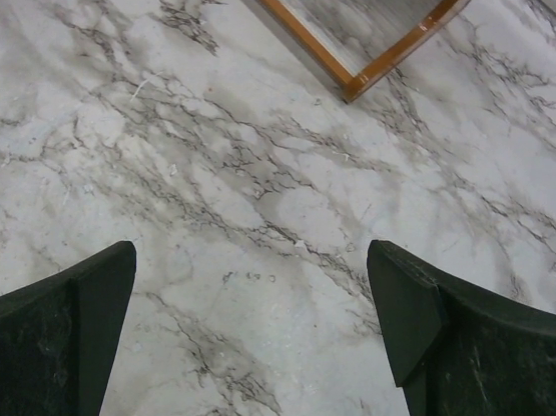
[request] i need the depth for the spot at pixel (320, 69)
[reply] 0.372 m
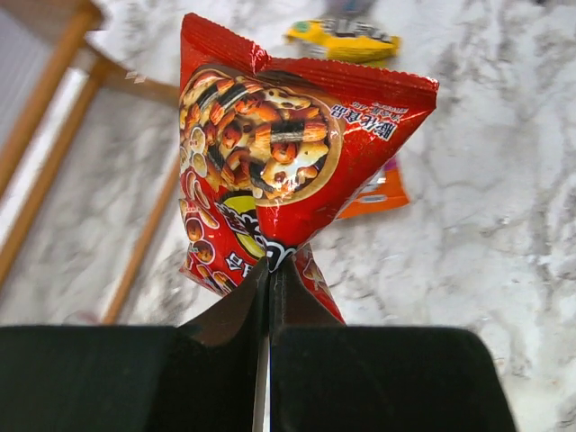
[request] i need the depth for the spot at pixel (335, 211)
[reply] 0.116 m
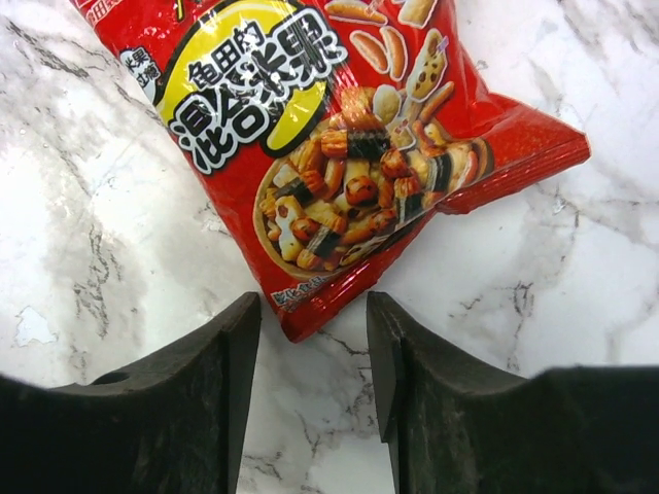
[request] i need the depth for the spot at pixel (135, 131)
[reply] 0.144 m
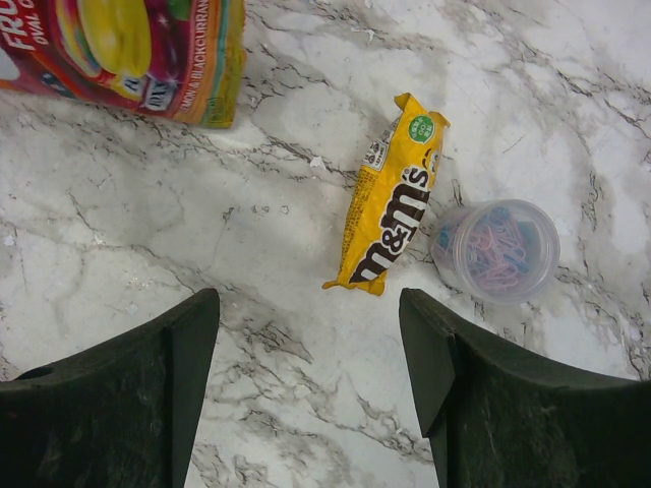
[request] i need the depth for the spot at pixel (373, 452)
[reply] 0.273 m
